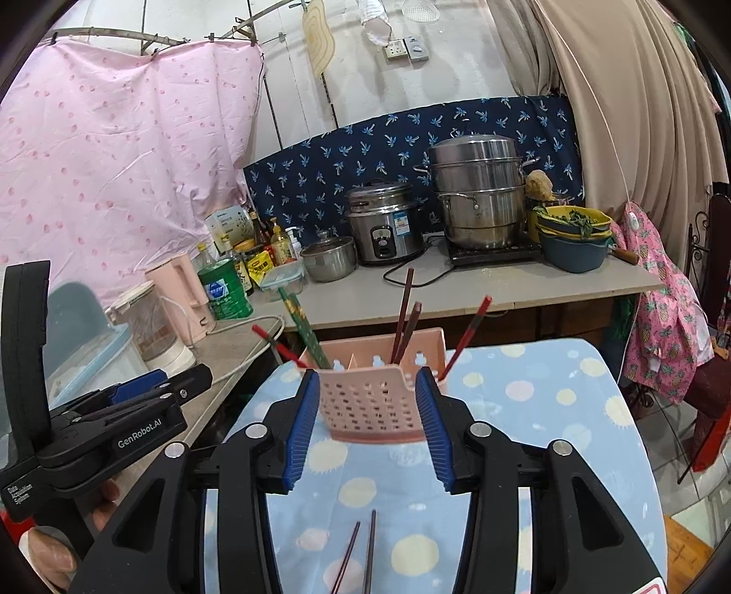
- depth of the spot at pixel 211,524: 27 cm
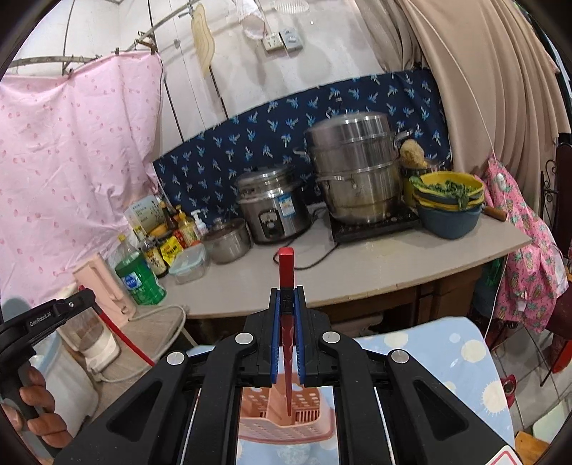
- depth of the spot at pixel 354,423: 4 cm
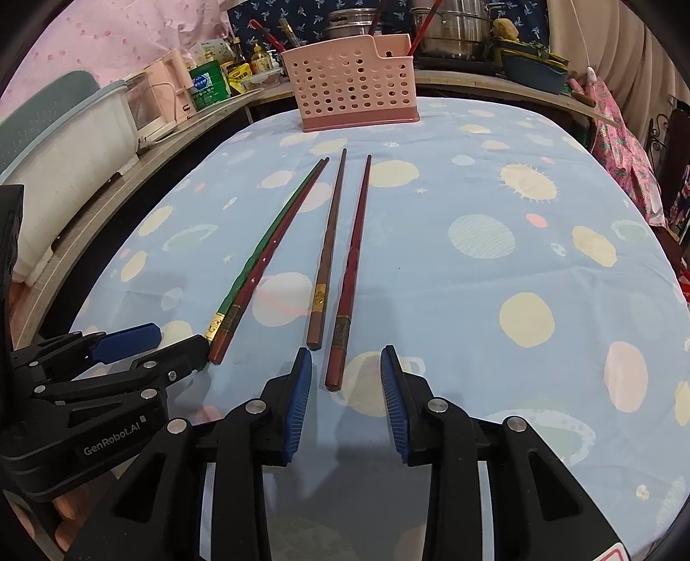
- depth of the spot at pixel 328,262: 17 cm
